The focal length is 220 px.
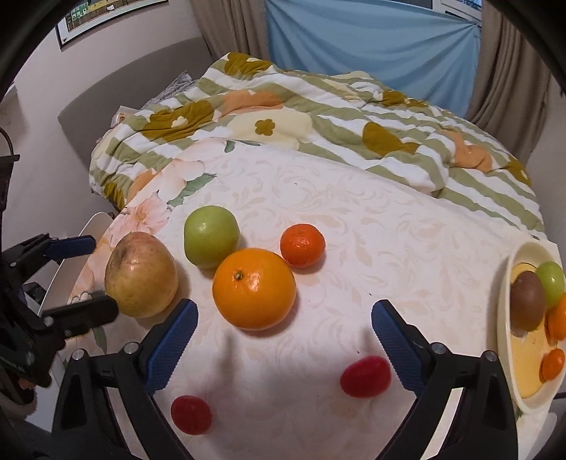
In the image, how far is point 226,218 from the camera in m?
0.167

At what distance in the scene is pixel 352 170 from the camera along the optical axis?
0.793 ft

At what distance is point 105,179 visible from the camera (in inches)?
26.41

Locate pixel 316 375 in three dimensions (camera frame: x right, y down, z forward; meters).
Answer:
(0.024, 0.096, 0.135)

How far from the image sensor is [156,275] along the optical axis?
0.141 m

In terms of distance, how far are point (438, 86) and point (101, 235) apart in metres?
1.576

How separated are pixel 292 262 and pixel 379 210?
0.359 feet

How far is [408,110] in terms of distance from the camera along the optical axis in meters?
0.673

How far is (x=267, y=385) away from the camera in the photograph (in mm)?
134

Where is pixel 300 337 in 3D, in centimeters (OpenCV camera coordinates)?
(1.3, 7.1, 15.1)

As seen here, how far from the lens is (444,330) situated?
5.27 inches

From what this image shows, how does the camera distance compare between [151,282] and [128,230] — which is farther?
[128,230]

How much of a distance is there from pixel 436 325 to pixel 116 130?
1.134 meters

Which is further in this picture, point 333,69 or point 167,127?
point 333,69

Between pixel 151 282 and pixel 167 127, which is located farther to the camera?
pixel 167 127

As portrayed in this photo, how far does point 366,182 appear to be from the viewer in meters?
0.228

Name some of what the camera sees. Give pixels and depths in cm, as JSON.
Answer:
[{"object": "orange", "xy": [254, 288], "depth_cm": 12.9}, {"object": "table", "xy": [354, 219], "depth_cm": 20.3}]

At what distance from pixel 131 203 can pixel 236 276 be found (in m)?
0.236
